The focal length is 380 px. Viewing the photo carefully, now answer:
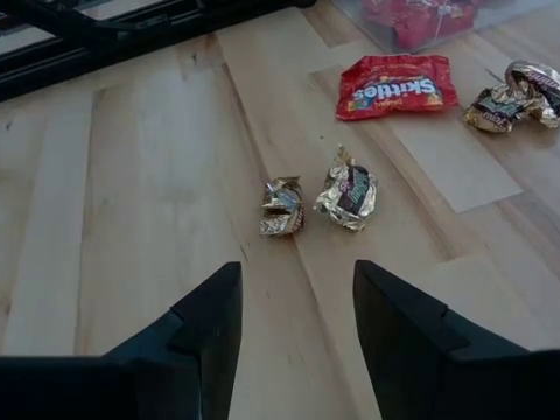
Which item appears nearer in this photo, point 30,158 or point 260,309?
point 260,309

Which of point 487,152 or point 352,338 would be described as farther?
point 487,152

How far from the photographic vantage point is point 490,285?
19.6 centimetres

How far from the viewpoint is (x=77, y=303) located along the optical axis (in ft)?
0.730

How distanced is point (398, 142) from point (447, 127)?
0.115 ft

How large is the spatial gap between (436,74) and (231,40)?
8.23 inches

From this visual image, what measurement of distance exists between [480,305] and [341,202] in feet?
0.281

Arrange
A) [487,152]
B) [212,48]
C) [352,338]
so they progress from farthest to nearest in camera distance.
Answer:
[212,48] → [487,152] → [352,338]

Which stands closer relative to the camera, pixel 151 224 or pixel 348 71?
pixel 151 224

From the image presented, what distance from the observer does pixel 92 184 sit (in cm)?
28.7

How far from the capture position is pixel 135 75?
379 mm

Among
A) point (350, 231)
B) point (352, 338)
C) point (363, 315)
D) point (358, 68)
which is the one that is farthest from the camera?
point (358, 68)

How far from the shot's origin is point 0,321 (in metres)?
0.222

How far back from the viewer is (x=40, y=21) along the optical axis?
1.150 feet

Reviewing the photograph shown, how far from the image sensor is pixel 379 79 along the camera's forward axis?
0.961ft

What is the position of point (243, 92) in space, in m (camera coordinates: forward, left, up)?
(0.330, 0.033, 0.103)

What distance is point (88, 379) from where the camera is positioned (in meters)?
0.035

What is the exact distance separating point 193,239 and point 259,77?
175 mm

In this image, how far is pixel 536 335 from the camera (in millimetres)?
179

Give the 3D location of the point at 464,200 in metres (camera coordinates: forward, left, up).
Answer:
(0.229, -0.107, 0.006)

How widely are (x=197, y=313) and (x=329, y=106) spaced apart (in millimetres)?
255

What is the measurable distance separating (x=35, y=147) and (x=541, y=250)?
1.274 feet

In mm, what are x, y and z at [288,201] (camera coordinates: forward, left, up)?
(223, -5, 5)
